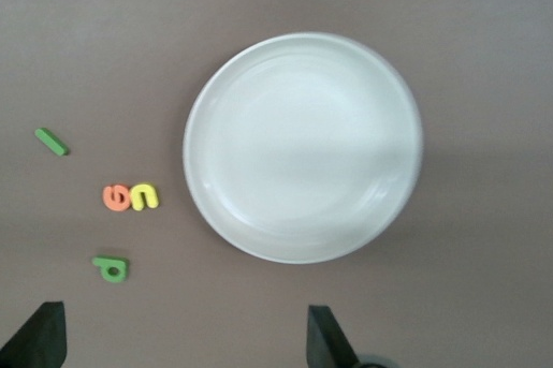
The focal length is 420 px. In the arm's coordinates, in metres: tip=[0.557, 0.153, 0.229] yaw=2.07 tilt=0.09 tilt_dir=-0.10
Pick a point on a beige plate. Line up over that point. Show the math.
Beige plate: at (303, 147)
Going straight down, the gripper lands at: (214, 185)
Offset right in the image ≈ 0.079 m
Offset up in the image ≈ 0.033 m
Image right, in the arm's axes = (cos(yaw), sin(yaw)) = (cos(2.07), sin(2.07)) = (-0.479, 0.878)
Image up, in the arm's axes = (-sin(yaw), cos(yaw)) = (-0.878, -0.479)
Move = offset right × image right + offset up × image up = 0.079 × (-0.479, 0.878) + 0.033 × (-0.878, -0.479) = (-0.067, 0.054) m
Goal = tip + move = (0.557, 0.153) + (-0.067, 0.054) = (0.490, 0.207) m
Distance to move = √((-0.067)² + 0.054²) = 0.086 m
Already lined up (within 0.02 m)? 0.086 ≥ 0.02, so no
